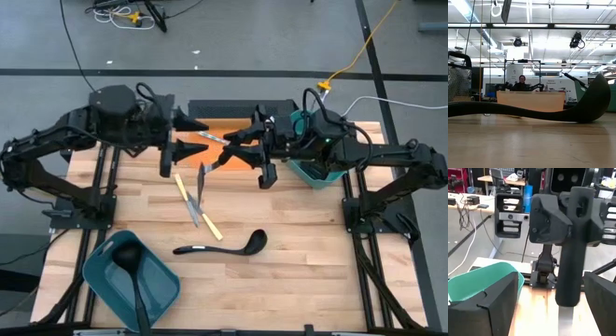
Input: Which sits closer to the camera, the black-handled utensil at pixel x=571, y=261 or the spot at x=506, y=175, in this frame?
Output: the black-handled utensil at pixel x=571, y=261
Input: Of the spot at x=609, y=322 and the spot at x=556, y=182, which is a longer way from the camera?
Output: the spot at x=556, y=182
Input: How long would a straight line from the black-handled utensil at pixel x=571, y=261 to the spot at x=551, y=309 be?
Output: 564mm
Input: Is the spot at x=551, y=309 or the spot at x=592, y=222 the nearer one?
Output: the spot at x=592, y=222
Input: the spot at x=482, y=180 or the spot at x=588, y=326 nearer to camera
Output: the spot at x=588, y=326
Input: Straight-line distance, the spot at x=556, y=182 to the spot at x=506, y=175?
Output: 4999mm
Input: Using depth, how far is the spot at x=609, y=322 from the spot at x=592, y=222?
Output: 90mm
